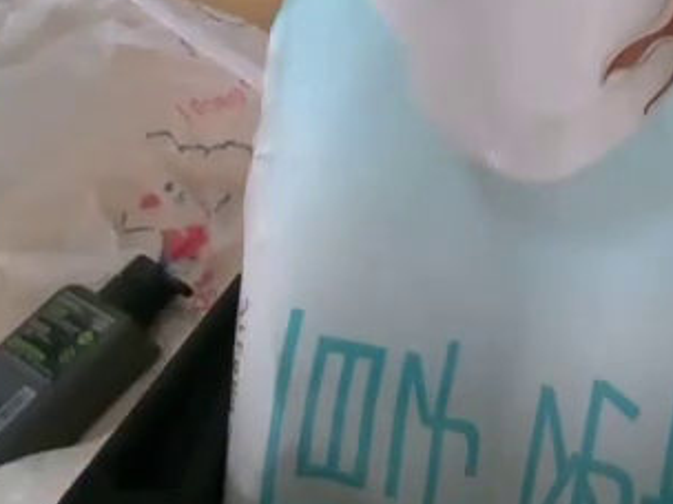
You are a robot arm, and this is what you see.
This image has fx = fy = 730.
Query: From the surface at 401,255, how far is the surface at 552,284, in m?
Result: Approx. 0.017 m.
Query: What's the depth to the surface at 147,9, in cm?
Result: Approx. 42.0 cm.
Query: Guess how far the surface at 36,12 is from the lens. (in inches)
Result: Approx. 17.3 in.
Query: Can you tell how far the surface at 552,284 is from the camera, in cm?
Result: Approx. 7.6 cm.
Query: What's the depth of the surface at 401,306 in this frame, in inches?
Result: Approx. 3.1 in.
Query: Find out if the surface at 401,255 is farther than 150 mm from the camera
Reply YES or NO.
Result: NO.
